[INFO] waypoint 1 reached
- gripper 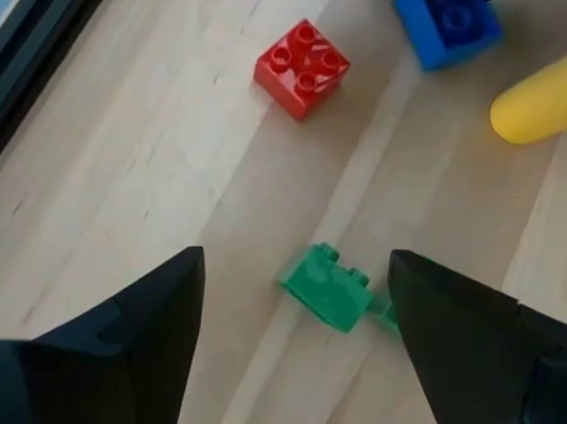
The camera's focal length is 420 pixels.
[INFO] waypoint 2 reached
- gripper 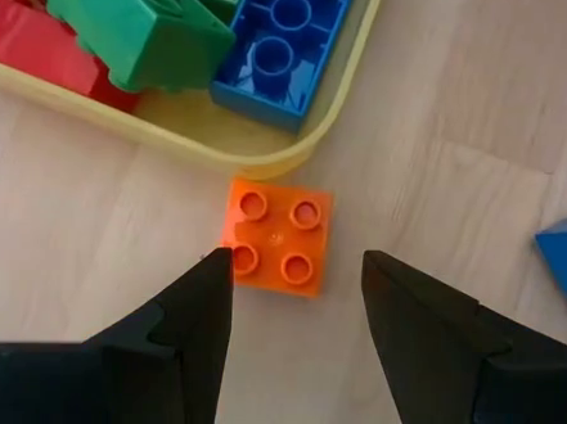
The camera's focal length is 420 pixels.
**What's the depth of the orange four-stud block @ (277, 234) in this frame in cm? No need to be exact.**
12 cm

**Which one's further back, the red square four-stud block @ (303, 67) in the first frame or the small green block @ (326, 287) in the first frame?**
the red square four-stud block

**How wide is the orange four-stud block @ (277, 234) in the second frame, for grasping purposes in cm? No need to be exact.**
3 cm

